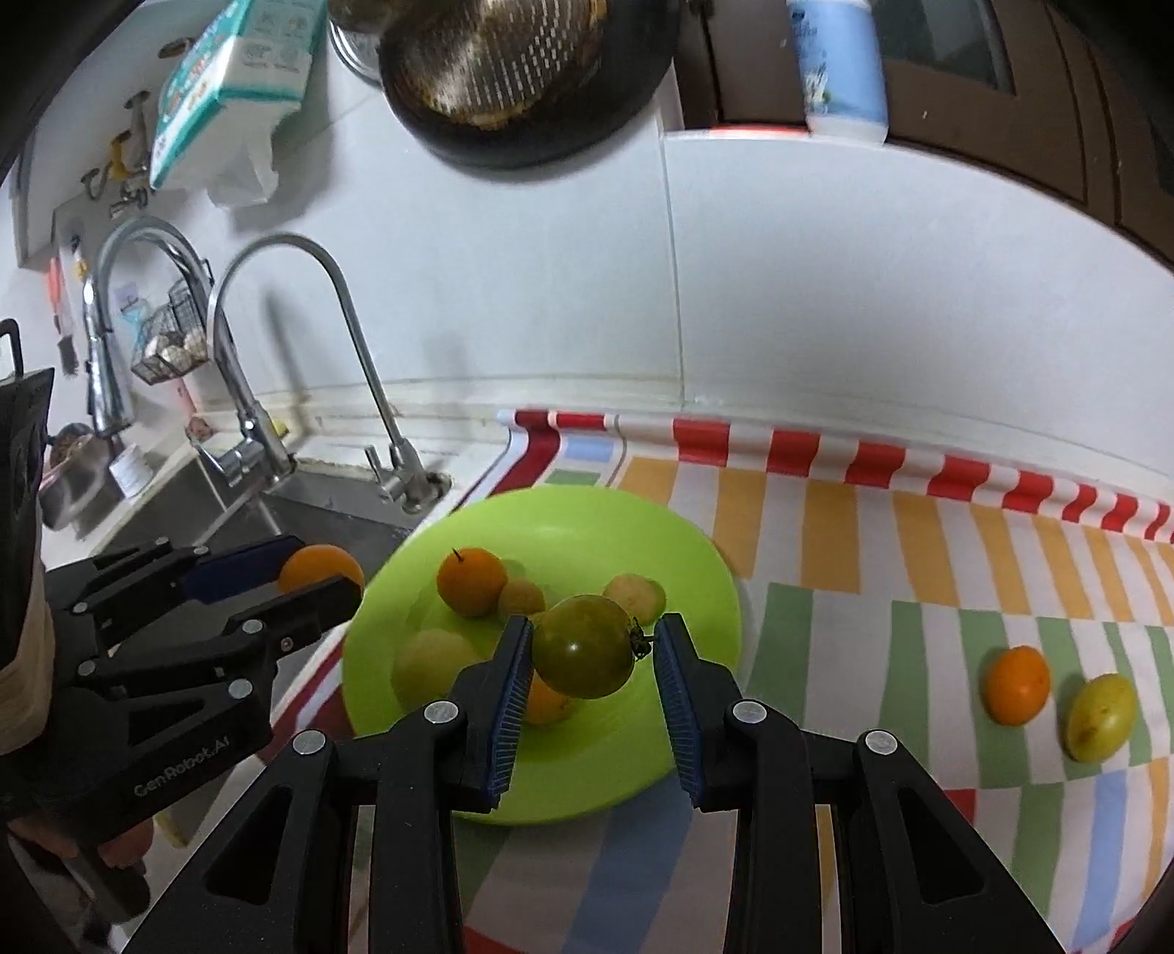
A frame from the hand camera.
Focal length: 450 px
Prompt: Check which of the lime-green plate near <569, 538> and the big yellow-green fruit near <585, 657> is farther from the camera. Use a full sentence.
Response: Checking the lime-green plate near <569, 538> against the big yellow-green fruit near <585, 657>, the farther from the camera turns out to be the lime-green plate.

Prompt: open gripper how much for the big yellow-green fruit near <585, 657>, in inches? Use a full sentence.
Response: The big yellow-green fruit near <585, 657> has a width of 1.0 inches.

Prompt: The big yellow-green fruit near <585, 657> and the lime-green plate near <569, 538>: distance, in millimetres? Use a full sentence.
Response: The distance from the big yellow-green fruit near <585, 657> to the lime-green plate near <569, 538> is 187 millimetres.

